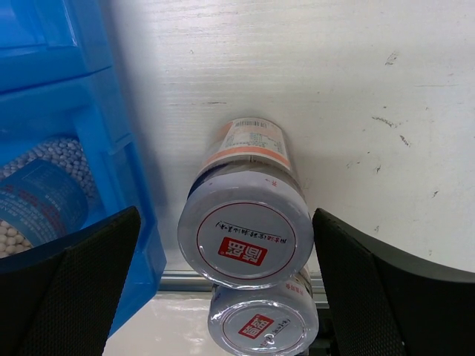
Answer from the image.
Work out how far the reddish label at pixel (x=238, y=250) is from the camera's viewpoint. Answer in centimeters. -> About 13.1 cm
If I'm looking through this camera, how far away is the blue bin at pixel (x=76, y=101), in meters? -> About 0.135 m
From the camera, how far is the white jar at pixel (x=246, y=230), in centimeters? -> About 12.5 cm
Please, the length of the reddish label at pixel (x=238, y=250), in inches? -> About 0.8 in
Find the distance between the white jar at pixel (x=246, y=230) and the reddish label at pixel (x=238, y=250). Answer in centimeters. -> About 1.2 cm
